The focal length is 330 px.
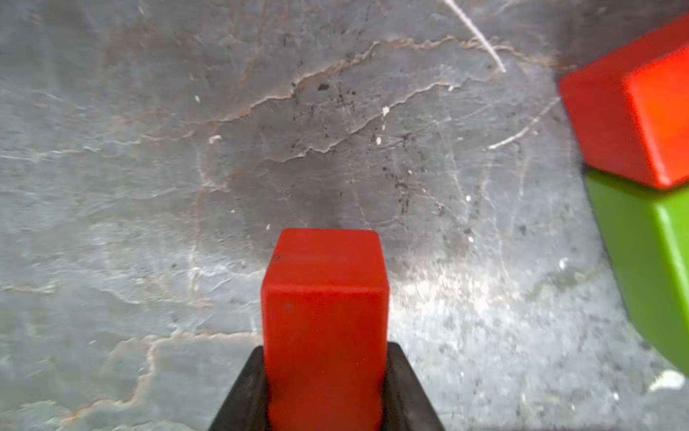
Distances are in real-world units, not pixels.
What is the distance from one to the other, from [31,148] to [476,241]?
0.575ft

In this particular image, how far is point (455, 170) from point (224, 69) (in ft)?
0.285

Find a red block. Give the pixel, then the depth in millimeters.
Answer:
(324,297), 77 millimeters

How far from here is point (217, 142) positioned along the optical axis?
0.381 ft

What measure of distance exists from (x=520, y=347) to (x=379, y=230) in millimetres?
70

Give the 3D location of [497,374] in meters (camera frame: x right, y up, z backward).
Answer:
(0.060, -0.058, -0.139)

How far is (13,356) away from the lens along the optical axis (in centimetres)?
15.3

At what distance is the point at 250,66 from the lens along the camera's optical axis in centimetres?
10.7

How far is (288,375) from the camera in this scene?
0.271ft

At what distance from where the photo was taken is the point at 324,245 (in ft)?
0.308

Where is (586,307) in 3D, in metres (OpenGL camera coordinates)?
(0.088, -0.031, -0.128)

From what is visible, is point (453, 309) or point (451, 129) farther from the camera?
point (453, 309)

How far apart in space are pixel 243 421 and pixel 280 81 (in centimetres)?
9.2

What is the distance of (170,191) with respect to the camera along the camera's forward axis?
0.403ft

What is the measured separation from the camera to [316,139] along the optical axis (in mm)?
114

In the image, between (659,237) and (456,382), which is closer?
(659,237)

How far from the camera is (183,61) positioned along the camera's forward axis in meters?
0.108
